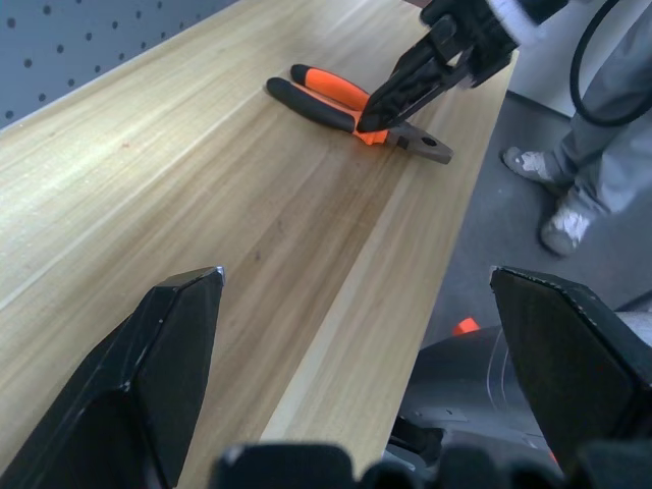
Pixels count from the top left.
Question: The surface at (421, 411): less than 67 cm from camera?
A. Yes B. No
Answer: A. Yes

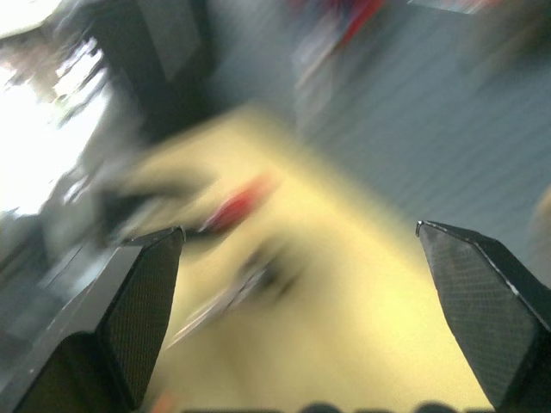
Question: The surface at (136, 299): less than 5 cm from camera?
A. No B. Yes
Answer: A. No

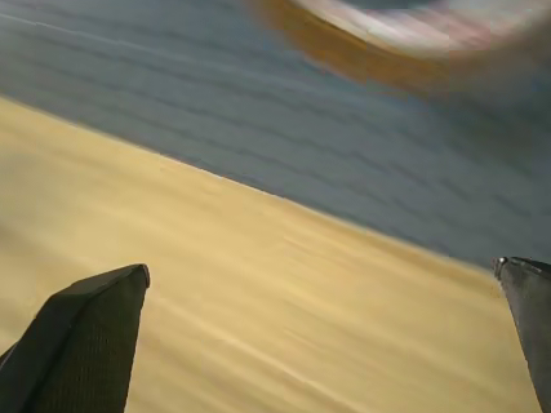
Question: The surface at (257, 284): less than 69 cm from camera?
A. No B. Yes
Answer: B. Yes

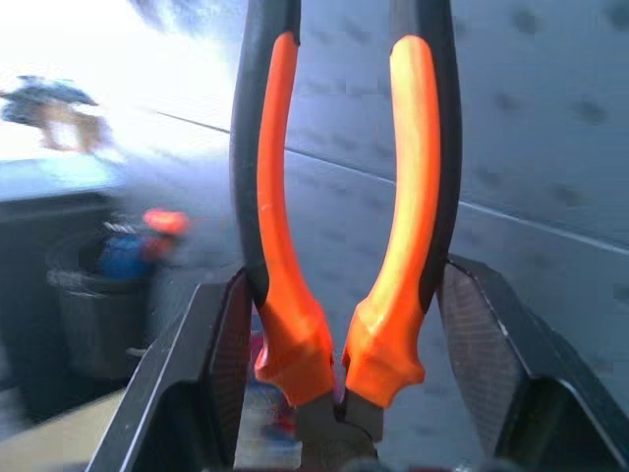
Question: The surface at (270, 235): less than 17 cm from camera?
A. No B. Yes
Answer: B. Yes

